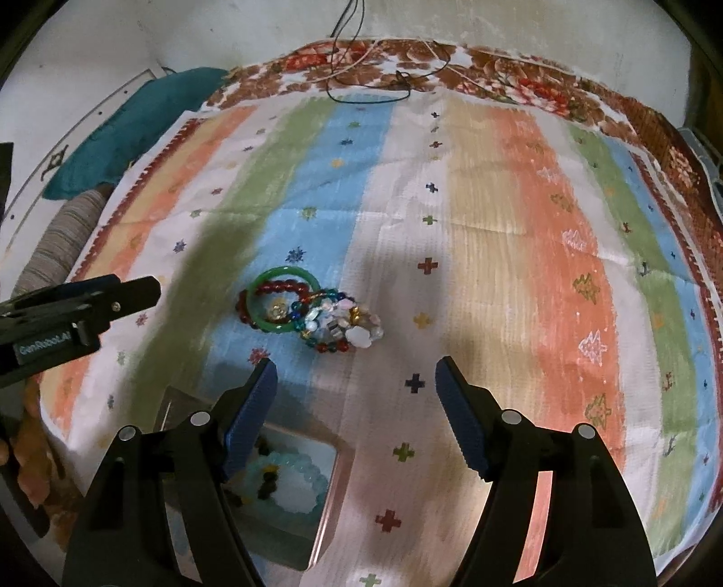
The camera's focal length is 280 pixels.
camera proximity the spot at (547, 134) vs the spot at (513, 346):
spot at (513, 346)
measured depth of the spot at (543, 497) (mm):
144
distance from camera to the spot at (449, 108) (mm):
429
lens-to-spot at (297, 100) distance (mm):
520
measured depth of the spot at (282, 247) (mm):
303
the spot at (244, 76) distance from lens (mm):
638
